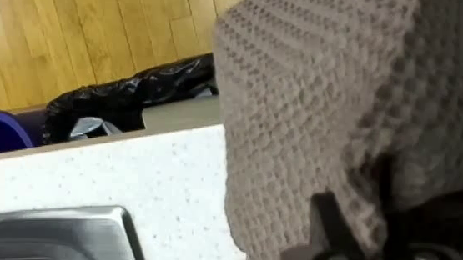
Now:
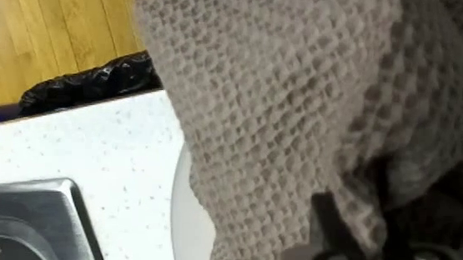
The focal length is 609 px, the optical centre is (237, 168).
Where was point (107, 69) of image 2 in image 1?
[134, 81]
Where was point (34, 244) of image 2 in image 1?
out of view
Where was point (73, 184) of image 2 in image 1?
[125, 212]
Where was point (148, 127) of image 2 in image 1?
[204, 160]
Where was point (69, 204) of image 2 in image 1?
[120, 232]
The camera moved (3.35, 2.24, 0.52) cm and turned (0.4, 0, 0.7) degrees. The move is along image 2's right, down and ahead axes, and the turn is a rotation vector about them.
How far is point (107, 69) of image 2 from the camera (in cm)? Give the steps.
Same point in image 1: (134, 81)
Lens distortion: small
Corrected for the turn = (134, 81) rotated by (-0.4, 0, -0.7) degrees = (133, 87)
Shift in x = 133 - 107 = 26 px
Pixels from centre = 133 - 237 = -104 px
Depth = (focal length * move right - pixels from centre * move ahead) / shift = (609 * 3.35 - (-104) * 0.52) / 26 = (2040.15 - (-54.08)) / 26 = 2094.23 / 26 = 80.5 cm
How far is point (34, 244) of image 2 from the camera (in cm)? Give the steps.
Same point in image 1: out of view, so can't triangulate
Estimated depth: about 43.9 cm
